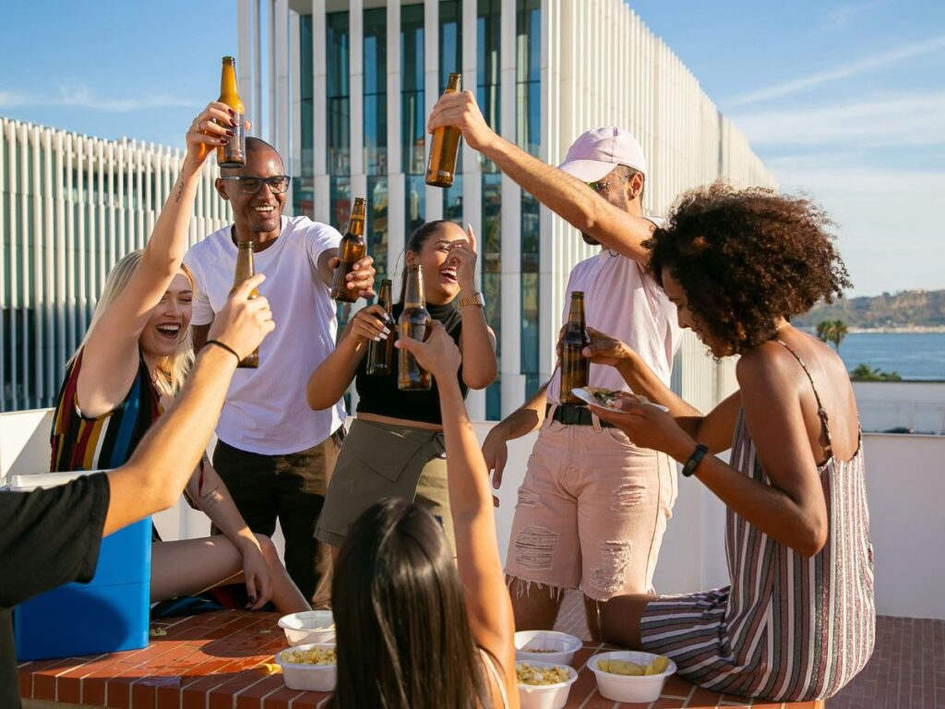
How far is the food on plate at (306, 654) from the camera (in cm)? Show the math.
Endpoints: (278, 654), (335, 654)
True size: about 11.8 cm
Apparent size = 335 - 278 = 57 px
Focal length: about 1010 px
Depth = focal length * true size / apparent size = 1010 * 11.8 / 57 = 209.1 cm
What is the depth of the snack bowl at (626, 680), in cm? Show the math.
Endpoints: (587, 665), (675, 670)
True size: about 17.4 cm
Apparent size = sqrt((675 - 587)^2 + (670 - 665)^2) = 88 px
Depth = focal length * true size / apparent size = 1010 * 17.4 / 88 = 199.7 cm
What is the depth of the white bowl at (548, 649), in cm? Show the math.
Endpoints: (514, 638), (582, 646)
True size: about 14.9 cm
Apparent size = sqrt((582 - 514)^2 + (646 - 638)^2) = 68 px
Depth = focal length * true size / apparent size = 1010 * 14.9 / 68 = 221.3 cm
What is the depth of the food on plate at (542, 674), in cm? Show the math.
Endpoints: (516, 672), (569, 677)
True size: about 10.4 cm
Apparent size = sqrt((569 - 516)^2 + (677 - 672)^2) = 53 px
Depth = focal length * true size / apparent size = 1010 * 10.4 / 53 = 198.2 cm
